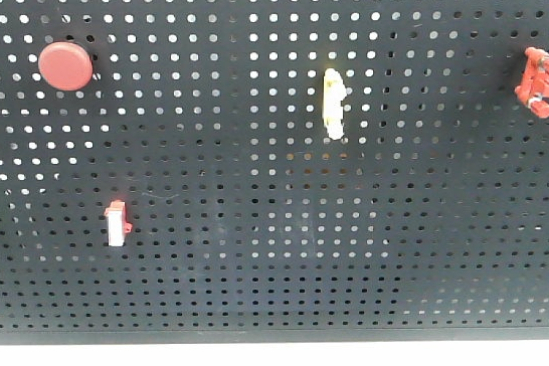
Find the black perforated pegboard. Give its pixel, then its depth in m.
(170, 113), 0.416 m
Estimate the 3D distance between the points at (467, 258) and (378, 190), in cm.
12.6
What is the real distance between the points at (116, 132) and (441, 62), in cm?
27.8
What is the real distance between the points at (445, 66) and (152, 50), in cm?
23.8
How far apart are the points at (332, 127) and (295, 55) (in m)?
0.065
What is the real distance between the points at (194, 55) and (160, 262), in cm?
21.9
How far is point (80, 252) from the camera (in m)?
0.483
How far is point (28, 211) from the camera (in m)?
0.458
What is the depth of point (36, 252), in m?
0.482
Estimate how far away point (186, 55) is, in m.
0.394
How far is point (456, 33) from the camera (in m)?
0.394
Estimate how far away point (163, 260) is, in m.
0.488
